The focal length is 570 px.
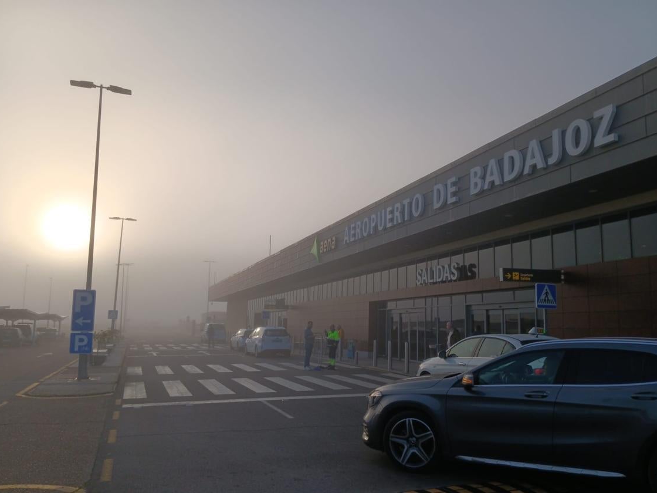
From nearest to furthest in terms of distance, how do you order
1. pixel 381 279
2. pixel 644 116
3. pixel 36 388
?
pixel 644 116, pixel 36 388, pixel 381 279

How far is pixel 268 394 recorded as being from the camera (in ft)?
46.3

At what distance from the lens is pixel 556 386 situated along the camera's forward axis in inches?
238

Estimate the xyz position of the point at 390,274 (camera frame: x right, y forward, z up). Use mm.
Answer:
(3344, 30895, -1507)

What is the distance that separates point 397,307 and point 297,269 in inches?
474

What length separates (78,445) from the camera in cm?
843

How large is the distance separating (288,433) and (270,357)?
22.1 meters

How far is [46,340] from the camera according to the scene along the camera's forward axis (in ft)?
167

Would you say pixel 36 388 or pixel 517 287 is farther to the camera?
pixel 517 287

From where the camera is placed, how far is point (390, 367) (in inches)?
894

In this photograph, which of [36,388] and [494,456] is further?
[36,388]

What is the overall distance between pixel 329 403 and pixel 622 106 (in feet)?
31.9

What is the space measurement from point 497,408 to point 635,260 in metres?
11.5

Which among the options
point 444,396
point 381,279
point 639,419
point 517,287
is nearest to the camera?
point 639,419

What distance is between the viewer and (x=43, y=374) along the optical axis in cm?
1991

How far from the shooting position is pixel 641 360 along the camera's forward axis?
575cm

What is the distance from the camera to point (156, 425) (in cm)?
1004

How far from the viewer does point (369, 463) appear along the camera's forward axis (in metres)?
7.33

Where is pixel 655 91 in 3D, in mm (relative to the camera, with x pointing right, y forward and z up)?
(7236, 12584, 3419)

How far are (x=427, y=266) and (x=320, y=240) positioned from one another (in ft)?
31.5

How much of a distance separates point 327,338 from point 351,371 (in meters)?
3.71

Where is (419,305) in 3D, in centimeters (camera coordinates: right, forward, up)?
(435, 2743, -283)

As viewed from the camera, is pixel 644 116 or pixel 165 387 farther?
pixel 165 387
